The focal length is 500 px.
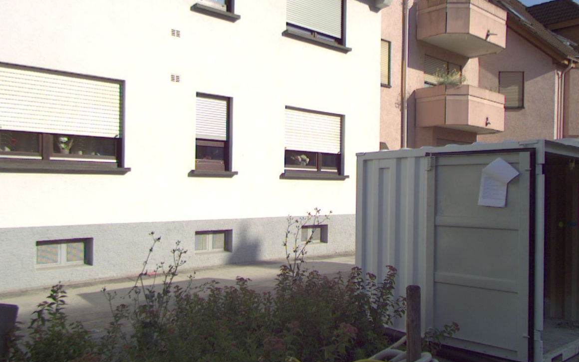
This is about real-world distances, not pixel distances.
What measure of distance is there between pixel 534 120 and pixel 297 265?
1421cm

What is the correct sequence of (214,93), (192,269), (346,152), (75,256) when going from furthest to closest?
(346,152) → (214,93) → (192,269) → (75,256)

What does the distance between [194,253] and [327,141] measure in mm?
3964

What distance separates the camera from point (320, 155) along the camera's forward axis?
42.7ft

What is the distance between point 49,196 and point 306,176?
4926mm

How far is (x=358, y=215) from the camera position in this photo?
5.44 m

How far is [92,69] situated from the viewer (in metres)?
7.26

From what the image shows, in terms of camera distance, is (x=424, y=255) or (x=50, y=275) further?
(x=50, y=275)

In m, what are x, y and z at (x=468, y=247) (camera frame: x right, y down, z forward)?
(1.59, 0.57, 4.44)

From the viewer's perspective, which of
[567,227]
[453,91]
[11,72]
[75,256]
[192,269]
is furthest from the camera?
[453,91]

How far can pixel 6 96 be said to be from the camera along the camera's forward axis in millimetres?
6567

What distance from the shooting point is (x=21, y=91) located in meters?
6.70

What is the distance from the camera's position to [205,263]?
28.1 feet

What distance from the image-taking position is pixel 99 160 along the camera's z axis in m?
7.45

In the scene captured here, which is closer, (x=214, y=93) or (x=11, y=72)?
(x=11, y=72)

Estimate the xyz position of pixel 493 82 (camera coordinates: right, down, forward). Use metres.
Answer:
(7.77, -3.59, 19.16)

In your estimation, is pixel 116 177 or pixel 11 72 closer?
pixel 11 72

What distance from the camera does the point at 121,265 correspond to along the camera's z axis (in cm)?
754

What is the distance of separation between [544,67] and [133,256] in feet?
57.2

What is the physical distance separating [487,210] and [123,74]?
566cm

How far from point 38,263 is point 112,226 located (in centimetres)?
113

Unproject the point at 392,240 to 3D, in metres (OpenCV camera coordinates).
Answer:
(1.06, 0.60, 5.16)

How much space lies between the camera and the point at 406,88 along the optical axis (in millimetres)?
15791
